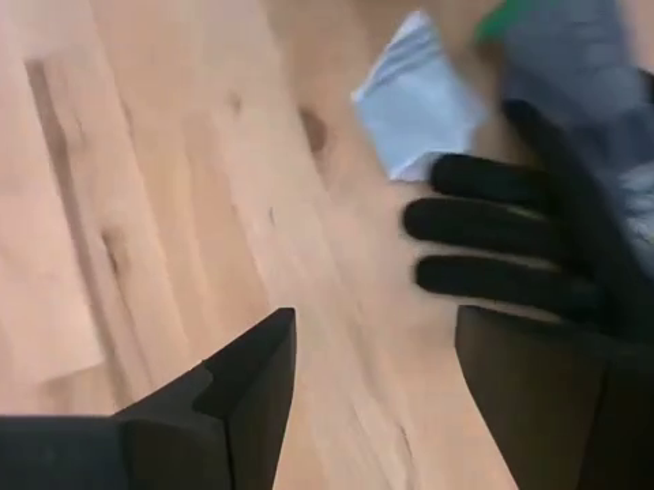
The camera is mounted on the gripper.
The paper scrap at [414, 94] appears at a camera distance of 8.1 inches.
The gloves at [605, 233] lies at roughly 7.4 inches from the camera.
The 3D distance between the paper scrap at [414, 94] and the gloves at [605, 233] comes to 4.1 inches.
Seen from the camera, of the surface at [596, 166] and the surface at [190, 67] the further one is the surface at [190, 67].
The surface at [416, 433] lies at roughly 8.3 inches from the camera.
